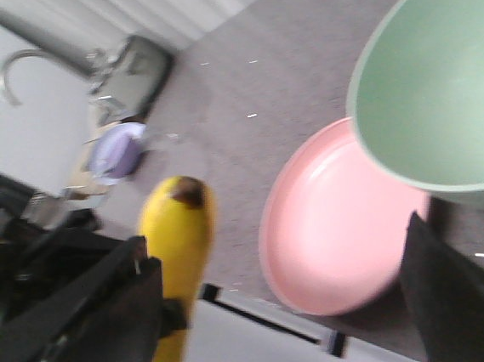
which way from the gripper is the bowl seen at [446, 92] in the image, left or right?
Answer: right
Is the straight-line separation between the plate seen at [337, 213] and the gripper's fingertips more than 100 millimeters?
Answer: yes
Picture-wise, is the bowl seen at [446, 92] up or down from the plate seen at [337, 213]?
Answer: up
